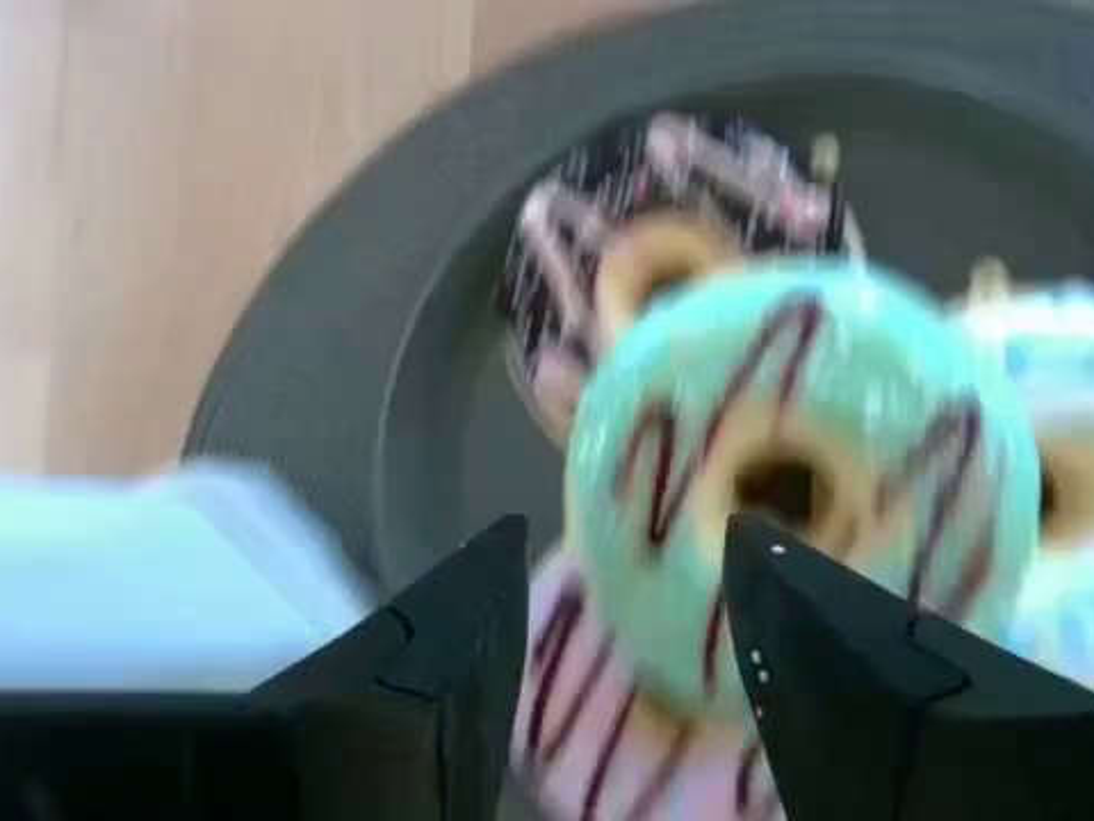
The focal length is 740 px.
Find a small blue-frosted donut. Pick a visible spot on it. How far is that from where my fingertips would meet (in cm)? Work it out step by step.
Where the fingertips would meet: pixel (635, 548), depth ≈ 11.0 cm
Small blue-frosted donut: pixel (796, 397), depth ≈ 12.3 cm
Ahead = object depth - fingertip depth = 12.3 - 11.0 = 1.3 cm
Right of the fingertips ≈ 2.8 cm
Down from the fingertips ≈ -2.3 cm
Distance = sqrt(ahead^2 + right^2 + down^2) = sqrt(1.3^2 + 2.8^2 + (-2.3)^2) = 3.8 cm
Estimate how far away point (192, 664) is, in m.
0.138
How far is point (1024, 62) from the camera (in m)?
0.170
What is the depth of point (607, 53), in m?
0.194
